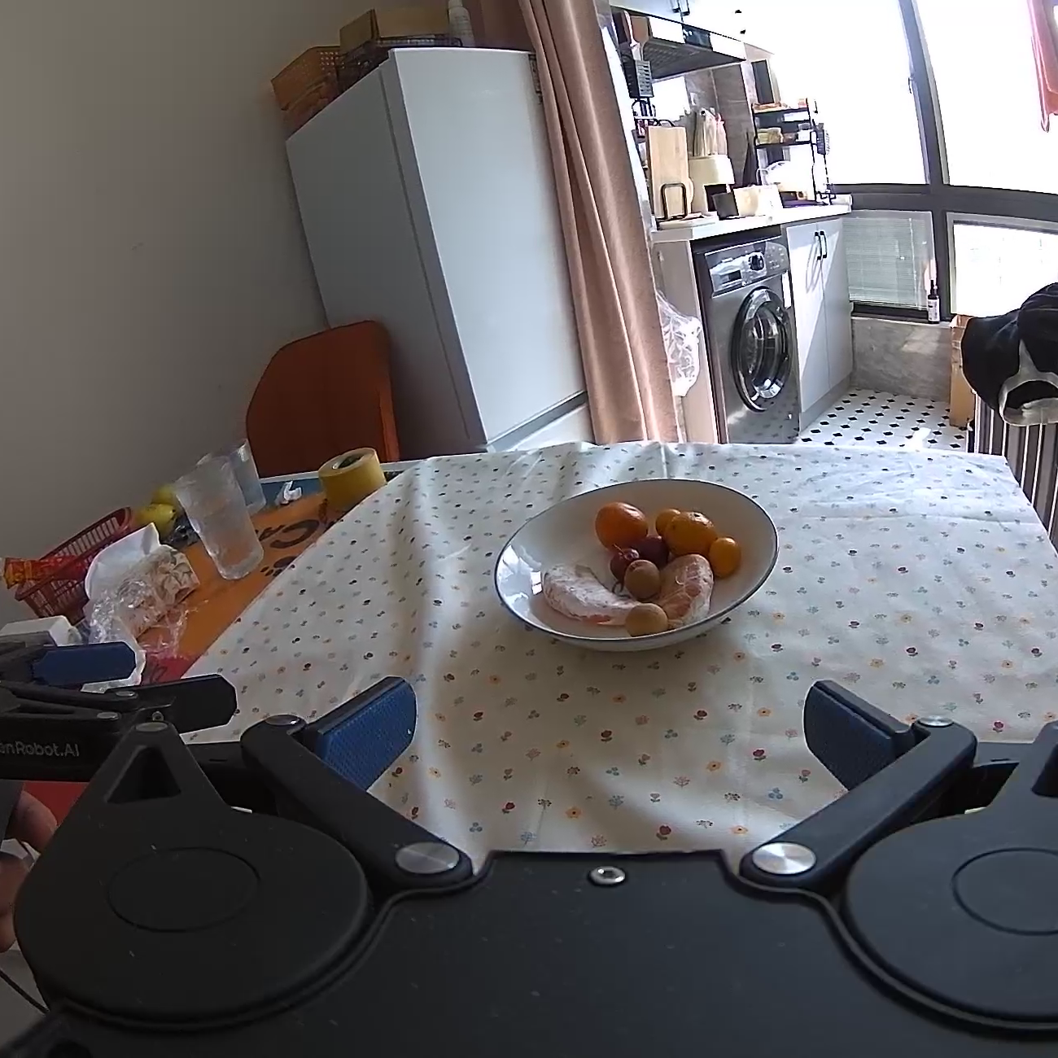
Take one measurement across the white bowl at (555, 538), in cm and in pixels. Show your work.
Physical size ≈ 20.3 cm
Opposite edges: (494, 581), (777, 550)
Apparent size = √((777 - 494)² + (581 - 550)²) = 285 px
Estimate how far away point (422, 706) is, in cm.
37.9
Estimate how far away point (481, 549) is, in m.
0.554
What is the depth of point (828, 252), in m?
2.306
